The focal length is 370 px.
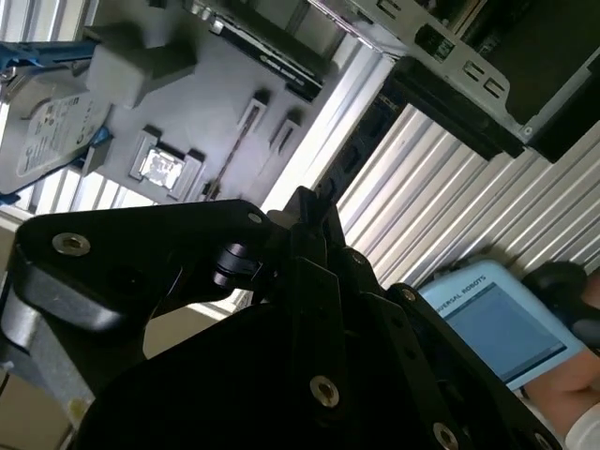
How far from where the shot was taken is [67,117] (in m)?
0.278

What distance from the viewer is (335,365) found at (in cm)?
6.8

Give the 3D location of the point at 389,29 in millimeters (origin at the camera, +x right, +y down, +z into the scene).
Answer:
(43, -93, 176)

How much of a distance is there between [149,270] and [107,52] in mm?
184

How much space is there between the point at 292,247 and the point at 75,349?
58mm

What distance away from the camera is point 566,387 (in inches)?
23.08

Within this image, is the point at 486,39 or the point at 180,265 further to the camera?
the point at 486,39

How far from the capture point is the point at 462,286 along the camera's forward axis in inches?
16.70

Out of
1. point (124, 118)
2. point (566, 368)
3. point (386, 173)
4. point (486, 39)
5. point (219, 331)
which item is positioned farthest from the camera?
point (566, 368)

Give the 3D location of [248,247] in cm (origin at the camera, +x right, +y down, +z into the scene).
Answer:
(-1.4, 0.6, 10.4)

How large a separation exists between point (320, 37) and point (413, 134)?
0.427 feet

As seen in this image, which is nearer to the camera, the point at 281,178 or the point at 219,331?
the point at 219,331

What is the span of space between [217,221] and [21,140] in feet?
0.722

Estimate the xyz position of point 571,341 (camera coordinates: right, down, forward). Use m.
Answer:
(0.343, 0.148, 0.462)

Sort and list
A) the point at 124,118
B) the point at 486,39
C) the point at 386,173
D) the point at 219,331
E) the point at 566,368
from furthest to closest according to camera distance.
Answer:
the point at 566,368, the point at 386,173, the point at 124,118, the point at 486,39, the point at 219,331

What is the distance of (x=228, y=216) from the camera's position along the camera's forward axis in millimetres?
103

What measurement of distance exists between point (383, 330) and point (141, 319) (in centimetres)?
5.2

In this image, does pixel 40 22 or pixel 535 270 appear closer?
pixel 40 22

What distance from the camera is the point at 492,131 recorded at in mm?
219

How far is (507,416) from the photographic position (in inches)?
3.06

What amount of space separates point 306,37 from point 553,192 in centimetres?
31.1

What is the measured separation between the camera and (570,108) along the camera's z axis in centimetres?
19.6

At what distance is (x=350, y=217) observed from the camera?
41.8 centimetres
